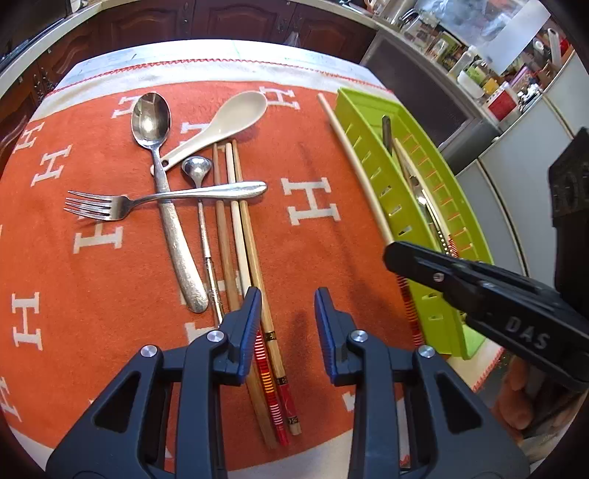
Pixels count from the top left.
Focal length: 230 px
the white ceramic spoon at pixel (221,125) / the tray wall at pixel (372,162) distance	0.146 metres
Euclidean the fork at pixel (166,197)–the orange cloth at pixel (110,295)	0.081 metres
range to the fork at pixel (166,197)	0.147 metres
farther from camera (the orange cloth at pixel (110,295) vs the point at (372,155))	the point at (372,155)
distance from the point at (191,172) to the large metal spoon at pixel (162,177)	0.024 metres
